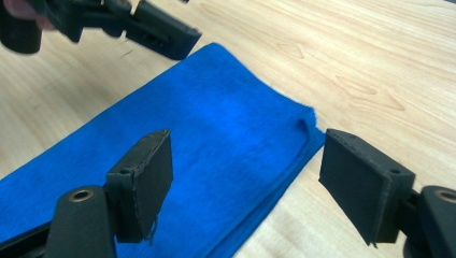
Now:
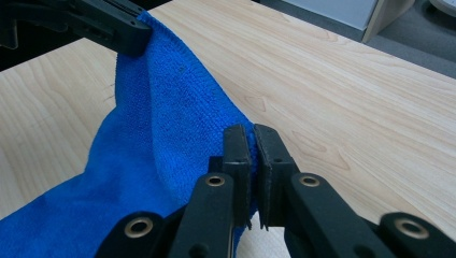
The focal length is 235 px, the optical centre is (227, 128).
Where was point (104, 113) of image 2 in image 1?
[125, 71]
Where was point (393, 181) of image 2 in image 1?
[451, 118]
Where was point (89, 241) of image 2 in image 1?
hidden
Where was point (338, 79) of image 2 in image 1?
[374, 22]
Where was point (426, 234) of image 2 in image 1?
on the gripper
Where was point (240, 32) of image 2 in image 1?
out of view
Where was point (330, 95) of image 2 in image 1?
[369, 38]
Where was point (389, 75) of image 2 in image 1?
[429, 15]
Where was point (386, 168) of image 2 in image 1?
[442, 106]
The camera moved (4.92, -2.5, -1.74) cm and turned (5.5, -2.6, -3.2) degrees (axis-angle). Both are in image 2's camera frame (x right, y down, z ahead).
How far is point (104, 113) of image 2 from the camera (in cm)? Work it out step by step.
Match in image 1: (125, 71)
Lens distortion: small
Without the rotation = (125, 71) rotated by (-5.5, 2.6, 3.2) degrees = (142, 90)
Disparity in x = 142 − 104 = 38 px
Pixels from centre = 142 − 227 = -85 px
Depth = (focal length × move right − pixels from centre × move ahead) / disparity = (235 × 4.92 − (-85) × (-1.74)) / 38 = (1156.2 − 147.9) / 38 = 1008.3 / 38 = 26.5 cm
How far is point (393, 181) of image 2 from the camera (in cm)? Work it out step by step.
Match in image 1: (451, 118)
Lens distortion: small
Without the rotation = (451, 118) rotated by (-5.5, 2.6, 3.2) degrees = (473, 154)
Disparity in x = 473 − 393 = 80 px
Pixels from centre = 473 − 227 = 246 px
Depth = (focal length × move right − pixels from centre × move ahead) / disparity = (235 × 4.92 − 246 × (-1.74)) / 80 = (1156.2 − (-428.04)) / 80 = 1584.24 / 80 = 19.8 cm
